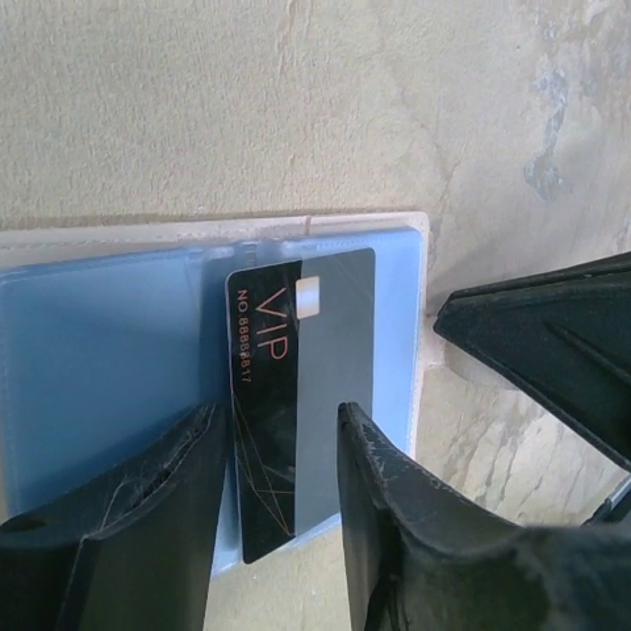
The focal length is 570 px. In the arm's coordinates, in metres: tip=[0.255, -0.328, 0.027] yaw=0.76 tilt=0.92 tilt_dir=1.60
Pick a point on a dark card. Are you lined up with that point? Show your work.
Dark card: pixel (299, 301)
Where the gripper would land, going straight down: (260, 407)
Gap right in the image ≈ 0.013 m
Gap up in the image ≈ 0.028 m
Image right, in the arm's axes = (cos(yaw), sin(yaw)) = (cos(0.76), sin(0.76)) = (0.725, 0.689)
Image up, in the arm's axes = (-sin(yaw), cos(yaw)) = (-0.689, 0.725)
Move = gap right × image right + gap up × image up = 0.013 × (0.725, 0.689) + 0.028 × (-0.689, 0.725) = (-0.010, 0.029) m
Target = tip + move = (0.255, -0.328) + (-0.010, 0.029) = (0.245, -0.299) m
Distance to move = √((-0.010)² + 0.029²) = 0.031 m
Lined up (within 0.02 m)? 0.031 ≥ 0.02, so no
